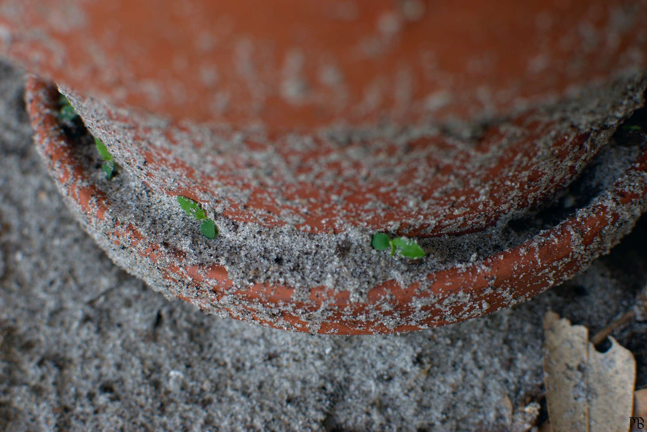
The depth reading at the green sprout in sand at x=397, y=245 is 19 centimeters.
